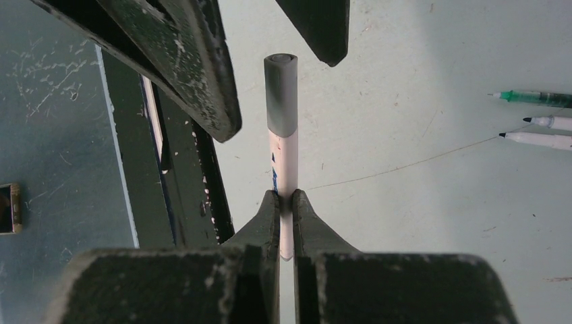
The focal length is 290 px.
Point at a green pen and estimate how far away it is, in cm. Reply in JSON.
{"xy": [533, 97], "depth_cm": 21.1}
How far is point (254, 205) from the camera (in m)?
0.307
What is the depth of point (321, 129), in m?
0.279
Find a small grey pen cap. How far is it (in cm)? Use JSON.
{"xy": [280, 63], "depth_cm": 10.1}
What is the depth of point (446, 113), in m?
0.239
